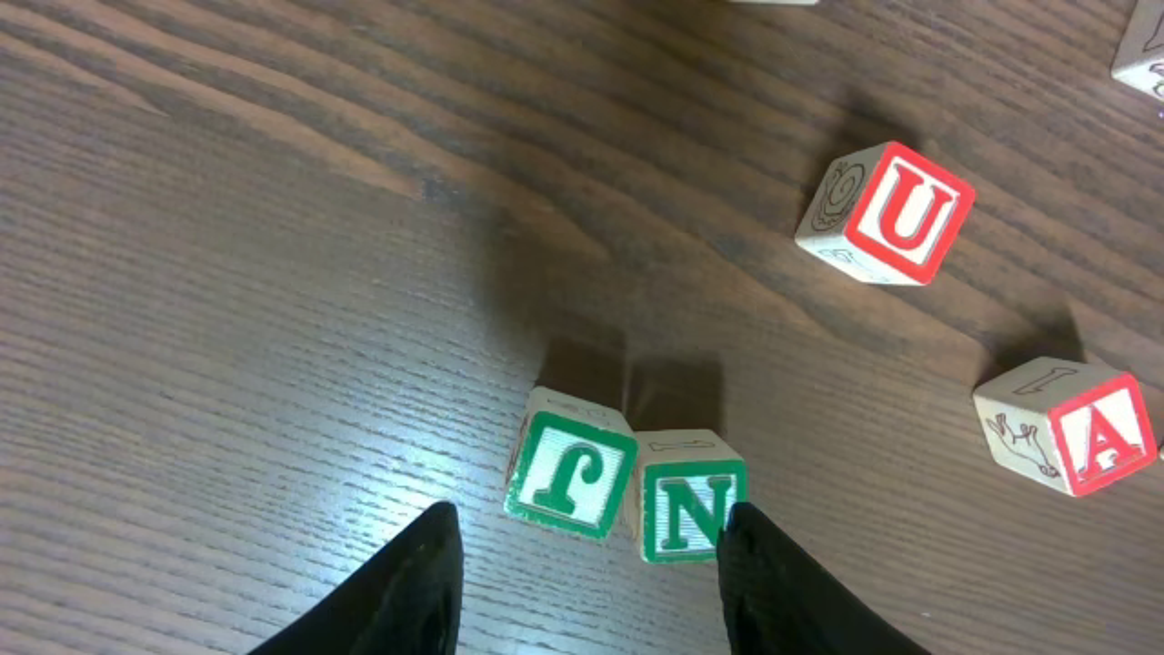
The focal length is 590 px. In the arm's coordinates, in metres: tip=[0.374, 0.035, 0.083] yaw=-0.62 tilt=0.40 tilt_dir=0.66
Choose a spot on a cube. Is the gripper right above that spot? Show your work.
Cube: pixel (571, 463)
Where the gripper would land: (553, 439)
Gap right in the image ≈ 0.005 m
Gap up in the image ≈ -0.007 m
Image right, in the arm's axes = (cos(yaw), sin(yaw)) = (cos(-0.62), sin(-0.62)) = (0.814, -0.581)
Image up, in the arm's axes = (-sin(yaw), cos(yaw)) = (0.581, 0.814)
Move = gap right * image right + gap up * image up = 0.005 * (0.814, -0.581) + (-0.007) * (0.581, 0.814) = (0.000, -0.009) m
Target = tip + move = (0.374, 0.035) + (0.000, -0.009) = (0.374, 0.026) m
Distance to move = sqrt(0.000^2 + (-0.009)^2) = 0.009 m
Lined up (within 0.02 m)? 0.009 < 0.02, so yes
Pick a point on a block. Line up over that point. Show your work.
Block: pixel (892, 206)
Where the gripper would land: (553, 439)
Gap right in the image ≈ 0.092 m
Gap up in the image ≈ 0.063 m
Image right, in the arm's axes = (cos(yaw), sin(yaw)) = (cos(-0.62), sin(-0.62)) = (0.814, -0.581)
Image up, in the arm's axes = (-sin(yaw), cos(yaw)) = (0.581, 0.814)
Move = gap right * image right + gap up * image up = 0.092 * (0.814, -0.581) + 0.063 * (0.581, 0.814) = (0.111, -0.002) m
Target = tip + move = (0.374, 0.035) + (0.111, -0.002) = (0.485, 0.033) m
Distance to move = sqrt(0.111^2 + (-0.002)^2) = 0.111 m
Already lined up (within 0.02 m)? 0.111 >= 0.02, so no
